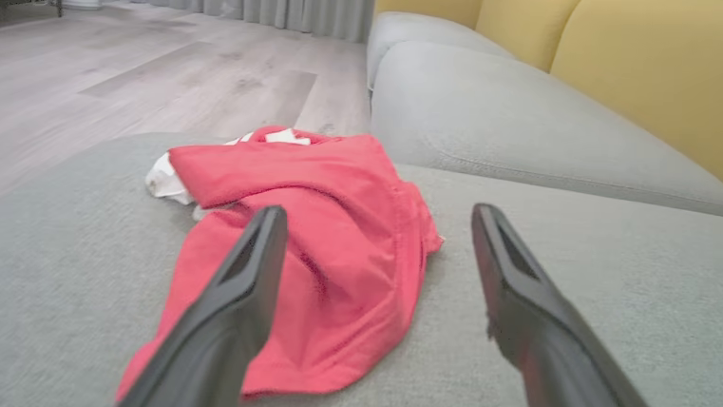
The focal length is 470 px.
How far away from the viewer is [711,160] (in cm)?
84.7

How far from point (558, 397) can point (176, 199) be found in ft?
1.06

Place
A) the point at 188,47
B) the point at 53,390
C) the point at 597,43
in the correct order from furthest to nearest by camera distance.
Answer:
1. the point at 188,47
2. the point at 597,43
3. the point at 53,390

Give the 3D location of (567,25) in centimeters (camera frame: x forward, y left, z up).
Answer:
(157.2, -72.7, 62.8)

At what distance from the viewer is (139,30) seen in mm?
2614

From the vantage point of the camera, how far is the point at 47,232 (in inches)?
11.74

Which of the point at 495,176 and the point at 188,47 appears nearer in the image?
the point at 495,176

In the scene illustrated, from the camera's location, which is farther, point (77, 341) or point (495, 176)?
point (495, 176)

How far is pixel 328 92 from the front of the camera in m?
2.10

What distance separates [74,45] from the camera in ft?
6.90

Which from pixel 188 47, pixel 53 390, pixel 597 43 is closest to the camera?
pixel 53 390

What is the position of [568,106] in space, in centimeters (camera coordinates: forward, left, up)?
(94.5, -43.5, 20.2)

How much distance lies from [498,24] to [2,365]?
8.098 feet

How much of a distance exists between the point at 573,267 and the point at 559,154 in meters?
0.41

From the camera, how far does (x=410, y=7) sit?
277.5 centimetres

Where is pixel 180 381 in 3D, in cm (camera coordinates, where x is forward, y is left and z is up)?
(6.7, 2.6, -2.5)

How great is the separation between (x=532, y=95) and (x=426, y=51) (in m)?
0.47

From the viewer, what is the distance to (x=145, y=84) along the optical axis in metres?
1.77

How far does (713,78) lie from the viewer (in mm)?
875

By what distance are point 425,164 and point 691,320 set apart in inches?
17.35

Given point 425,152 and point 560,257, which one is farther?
point 425,152

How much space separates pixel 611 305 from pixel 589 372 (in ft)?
0.89

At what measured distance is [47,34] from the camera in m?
2.19
